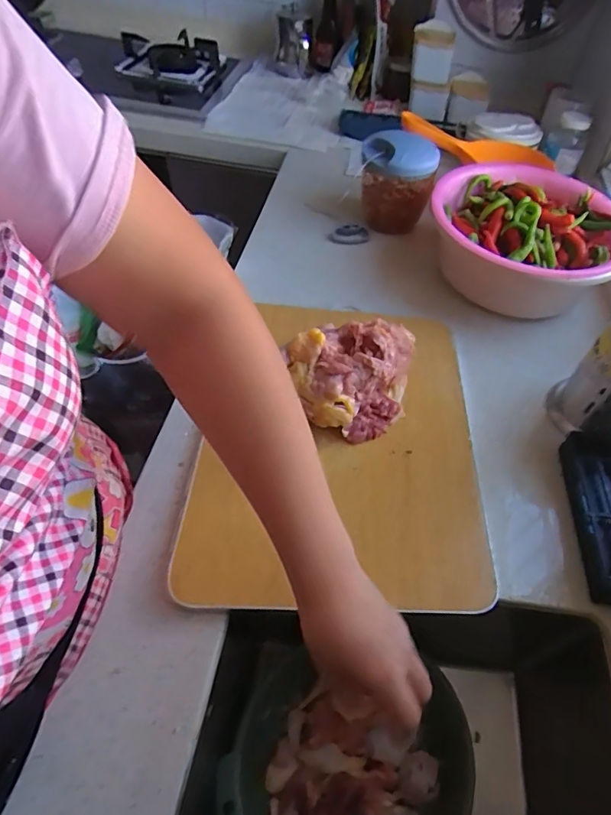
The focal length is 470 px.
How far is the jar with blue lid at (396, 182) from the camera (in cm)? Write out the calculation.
Endpoints: (400, 129), (400, 235)
Real span ≈ 17.6 cm
Span in pixels = 235 − 129 = 106 px
Depth = focal length × real span ÷ span in pixels = 470 × 17.6 ÷ 106 = 78.0 cm
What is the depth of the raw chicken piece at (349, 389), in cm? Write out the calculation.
Endpoints: (282, 351), (413, 351)
Real span ≈ 14.9 cm
Span in pixels = 413 − 282 = 131 px
Depth = focal length × real span ÷ span in pixels = 470 × 14.9 ÷ 131 = 53.5 cm
